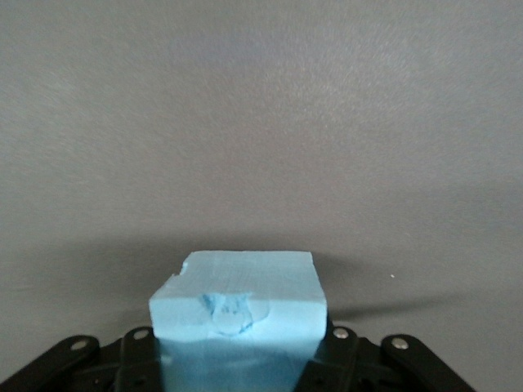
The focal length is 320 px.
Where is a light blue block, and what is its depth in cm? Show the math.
Location: (240, 318)
Edges: (152, 321), (325, 321)
Span in pixels = 325 - 152 = 173 px
Actual span: about 6.2 cm
Distance from the camera = focal length * actual span / span in pixels = 320 * 6.2 / 173 = 11.5 cm
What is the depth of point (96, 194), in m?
0.159
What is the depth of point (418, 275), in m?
0.158
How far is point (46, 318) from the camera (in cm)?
16.7
